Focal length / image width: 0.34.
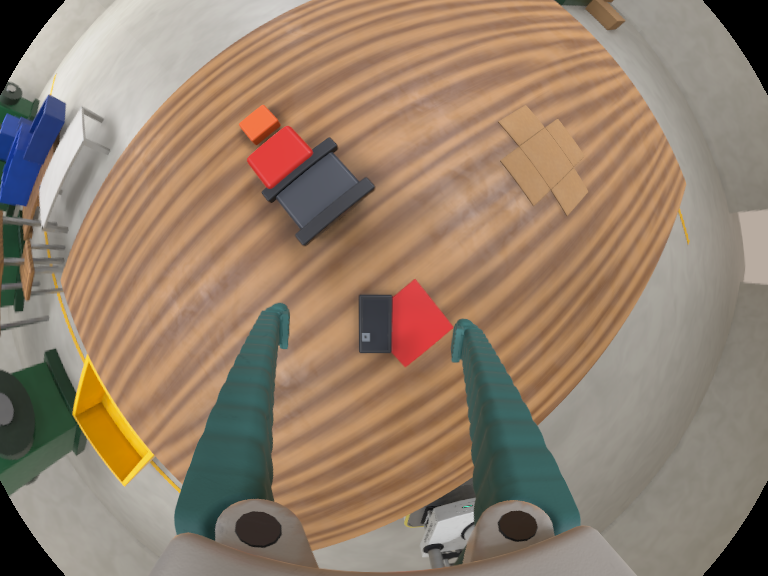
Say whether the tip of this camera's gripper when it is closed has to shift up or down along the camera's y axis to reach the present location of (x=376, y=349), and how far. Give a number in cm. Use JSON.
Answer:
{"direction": "down", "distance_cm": 4.1}

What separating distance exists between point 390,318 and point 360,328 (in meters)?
0.047

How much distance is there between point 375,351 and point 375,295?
85mm

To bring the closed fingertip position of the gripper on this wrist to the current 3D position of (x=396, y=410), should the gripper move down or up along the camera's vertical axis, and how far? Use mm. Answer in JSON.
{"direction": "down", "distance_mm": 155}

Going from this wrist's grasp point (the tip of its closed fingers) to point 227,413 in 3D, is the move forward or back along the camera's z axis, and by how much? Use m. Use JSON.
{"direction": "back", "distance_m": 0.226}

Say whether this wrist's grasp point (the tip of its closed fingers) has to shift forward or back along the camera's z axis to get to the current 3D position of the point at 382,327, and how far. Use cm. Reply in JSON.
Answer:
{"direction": "forward", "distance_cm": 8.0}

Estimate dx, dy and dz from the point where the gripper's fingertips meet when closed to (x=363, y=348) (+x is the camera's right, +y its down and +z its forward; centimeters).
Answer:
(-1.6, 4.0, 8.1)

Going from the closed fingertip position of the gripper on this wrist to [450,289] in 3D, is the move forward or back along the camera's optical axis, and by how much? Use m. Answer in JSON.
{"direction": "forward", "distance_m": 0.094}

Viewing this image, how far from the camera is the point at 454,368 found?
402 millimetres

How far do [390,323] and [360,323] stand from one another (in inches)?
1.74

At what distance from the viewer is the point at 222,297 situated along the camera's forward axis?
37.2 centimetres

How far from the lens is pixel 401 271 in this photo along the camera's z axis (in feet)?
1.266

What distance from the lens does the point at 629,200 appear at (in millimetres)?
405

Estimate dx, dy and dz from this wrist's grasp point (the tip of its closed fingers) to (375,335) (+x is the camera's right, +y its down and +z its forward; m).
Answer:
(0.002, 0.020, 0.081)

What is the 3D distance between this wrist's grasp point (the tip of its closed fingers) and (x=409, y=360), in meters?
0.125

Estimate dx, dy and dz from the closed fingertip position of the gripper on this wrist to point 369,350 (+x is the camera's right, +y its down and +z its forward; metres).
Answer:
(-0.007, 0.043, 0.083)

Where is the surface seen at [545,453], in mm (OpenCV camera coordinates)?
(54, 55, 62)

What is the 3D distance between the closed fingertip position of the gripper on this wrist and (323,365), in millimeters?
142

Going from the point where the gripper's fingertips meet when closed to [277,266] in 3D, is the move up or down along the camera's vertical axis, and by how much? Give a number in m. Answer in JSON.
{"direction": "up", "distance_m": 0.084}

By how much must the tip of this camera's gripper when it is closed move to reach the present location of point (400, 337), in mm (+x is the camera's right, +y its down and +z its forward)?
(40, 25, 91)
